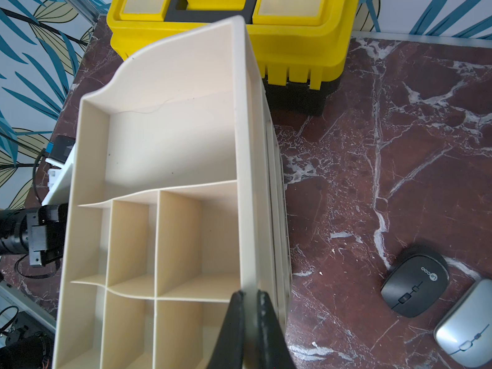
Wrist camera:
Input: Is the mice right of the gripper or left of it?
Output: right
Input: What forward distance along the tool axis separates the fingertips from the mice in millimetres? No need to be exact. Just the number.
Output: 144
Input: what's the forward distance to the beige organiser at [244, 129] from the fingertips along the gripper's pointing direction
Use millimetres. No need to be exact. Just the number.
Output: 37
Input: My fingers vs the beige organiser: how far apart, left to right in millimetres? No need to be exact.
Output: left 3
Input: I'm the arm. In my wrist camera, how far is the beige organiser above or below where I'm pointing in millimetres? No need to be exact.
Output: up 65
